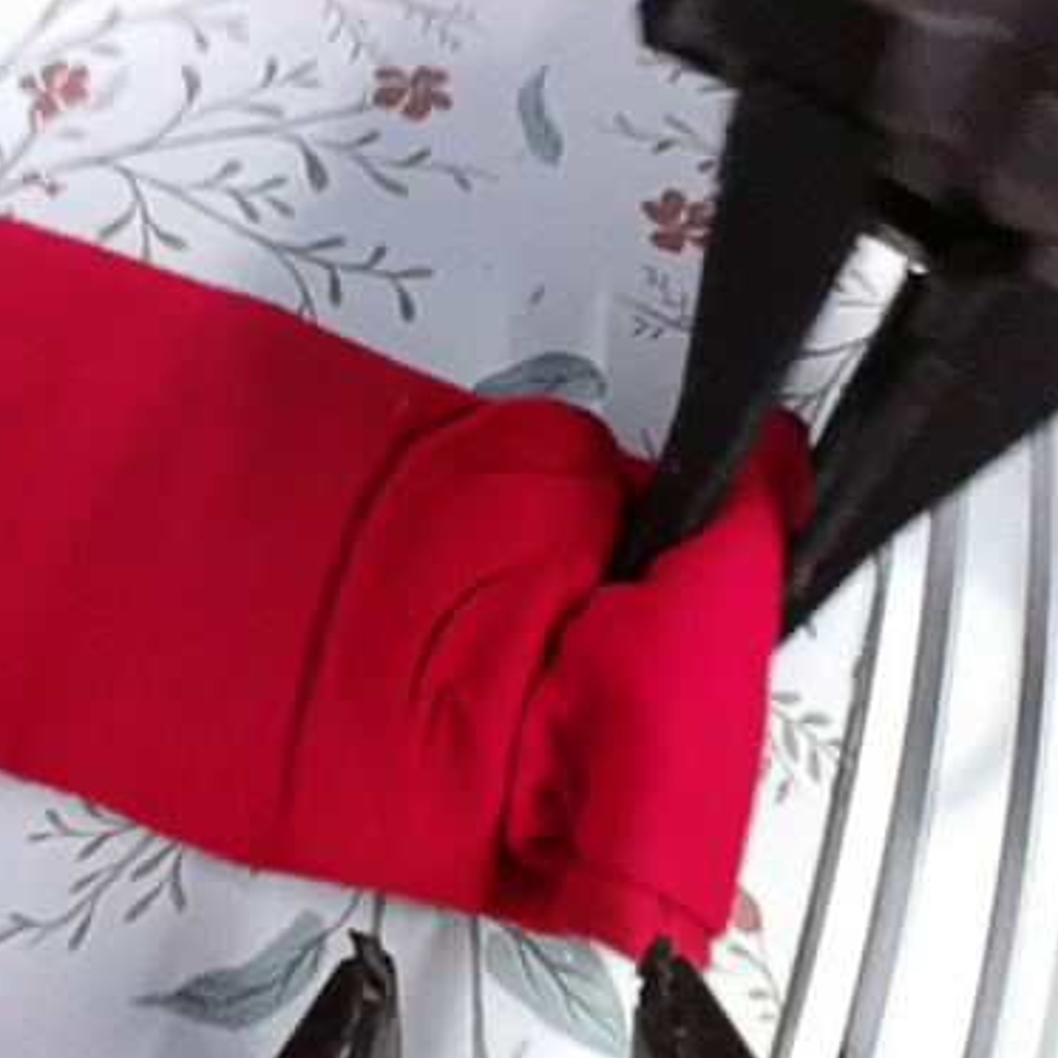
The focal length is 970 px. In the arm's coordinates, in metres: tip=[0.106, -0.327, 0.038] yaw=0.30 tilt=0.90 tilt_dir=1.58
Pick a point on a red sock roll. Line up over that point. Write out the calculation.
Red sock roll: pixel (63, 511)
Spot straight below the gripper: (427, 969)
Offset right in the picture ≈ -0.057 m
Offset up in the picture ≈ 0.060 m
Picture right, in the arm's axes = (cos(yaw), sin(yaw)) = (cos(0.30), sin(0.30)) = (0.955, 0.296)
Picture up, in the arm's axes = (-sin(yaw), cos(yaw)) = (-0.296, 0.955)
Move = offset right × picture right + offset up × picture up = -0.057 × (0.955, 0.296) + 0.060 × (-0.296, 0.955) = (-0.072, 0.040) m
New position = tip + move = (0.106, -0.327) + (-0.072, 0.040) = (0.034, -0.287) m
Distance to move = √((-0.072)² + 0.040²) = 0.082 m
Lined up already (within 0.02 m)? 0.082 ≥ 0.02, so no
